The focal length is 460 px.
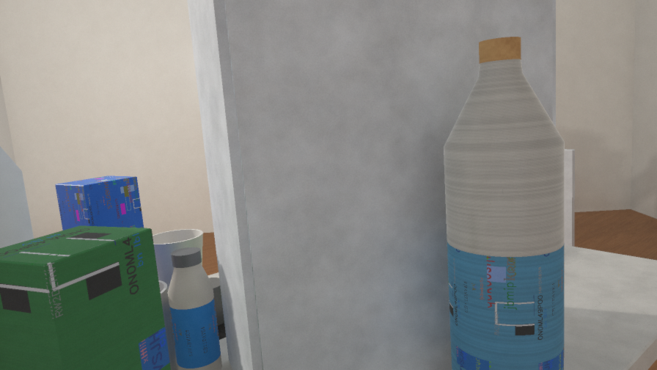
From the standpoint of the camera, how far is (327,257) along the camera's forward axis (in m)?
0.385

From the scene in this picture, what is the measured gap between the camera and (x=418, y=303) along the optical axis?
0.425 meters

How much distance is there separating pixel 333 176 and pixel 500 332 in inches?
6.80

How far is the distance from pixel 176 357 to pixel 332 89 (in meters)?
0.332

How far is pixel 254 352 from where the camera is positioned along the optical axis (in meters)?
0.374

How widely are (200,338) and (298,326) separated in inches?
5.99

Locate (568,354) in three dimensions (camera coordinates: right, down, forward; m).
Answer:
(0.250, 0.177, 0.482)

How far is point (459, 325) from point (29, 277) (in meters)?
0.297

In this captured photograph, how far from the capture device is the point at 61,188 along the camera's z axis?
578 mm

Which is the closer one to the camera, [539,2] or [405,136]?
[405,136]

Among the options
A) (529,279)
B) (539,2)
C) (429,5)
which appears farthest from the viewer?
(539,2)

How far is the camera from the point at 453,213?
359 mm

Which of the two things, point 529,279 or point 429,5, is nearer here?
point 529,279

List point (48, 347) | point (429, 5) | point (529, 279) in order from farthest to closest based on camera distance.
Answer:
point (429, 5), point (529, 279), point (48, 347)

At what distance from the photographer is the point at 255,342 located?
0.373 metres

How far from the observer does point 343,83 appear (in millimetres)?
373

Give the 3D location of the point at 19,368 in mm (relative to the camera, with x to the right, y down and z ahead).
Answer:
(-174, 103, 261)

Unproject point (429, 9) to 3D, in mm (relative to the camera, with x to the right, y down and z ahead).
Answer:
(86, -150, 394)

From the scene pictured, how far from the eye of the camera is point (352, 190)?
0.386 meters

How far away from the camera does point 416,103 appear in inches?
15.75

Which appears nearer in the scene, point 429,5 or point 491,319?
point 491,319

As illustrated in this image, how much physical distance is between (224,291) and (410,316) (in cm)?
19.2

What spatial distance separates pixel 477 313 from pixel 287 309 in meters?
0.149
